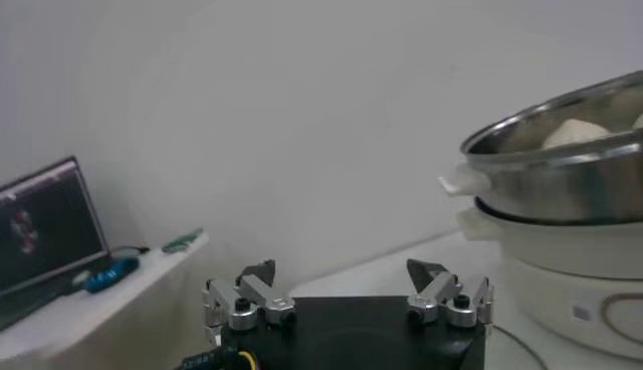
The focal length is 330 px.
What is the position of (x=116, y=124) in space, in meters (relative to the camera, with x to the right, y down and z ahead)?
(-0.484, -0.148, 0.759)

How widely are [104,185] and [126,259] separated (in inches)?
14.46

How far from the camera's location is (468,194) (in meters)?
0.376

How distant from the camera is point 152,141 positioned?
2.480 ft

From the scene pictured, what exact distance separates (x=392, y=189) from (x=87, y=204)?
2.175ft

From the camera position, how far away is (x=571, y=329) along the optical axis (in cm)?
33.6

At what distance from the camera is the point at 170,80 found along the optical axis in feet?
2.360

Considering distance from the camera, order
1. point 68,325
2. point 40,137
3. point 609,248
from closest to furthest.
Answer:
point 609,248 → point 68,325 → point 40,137

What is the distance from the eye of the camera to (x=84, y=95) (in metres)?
0.752

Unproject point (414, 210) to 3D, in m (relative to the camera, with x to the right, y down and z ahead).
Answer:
(0.194, 0.049, 0.713)

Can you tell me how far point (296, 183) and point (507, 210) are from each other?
1.511ft

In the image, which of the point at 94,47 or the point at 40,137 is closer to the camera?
the point at 94,47

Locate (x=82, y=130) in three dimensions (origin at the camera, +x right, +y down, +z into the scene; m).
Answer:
(-0.572, -0.137, 0.773)

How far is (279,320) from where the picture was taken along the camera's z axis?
0.158 metres

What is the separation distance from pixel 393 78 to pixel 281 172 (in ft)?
1.000

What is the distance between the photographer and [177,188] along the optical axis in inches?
30.45

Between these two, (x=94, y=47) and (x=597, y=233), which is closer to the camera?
(x=597, y=233)

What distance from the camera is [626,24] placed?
1.952ft

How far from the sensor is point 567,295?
326 millimetres

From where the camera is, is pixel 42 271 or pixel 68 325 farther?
pixel 42 271

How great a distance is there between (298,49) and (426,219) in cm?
44.6

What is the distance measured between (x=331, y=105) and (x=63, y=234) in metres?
0.658

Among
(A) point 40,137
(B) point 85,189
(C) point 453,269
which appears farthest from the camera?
(A) point 40,137
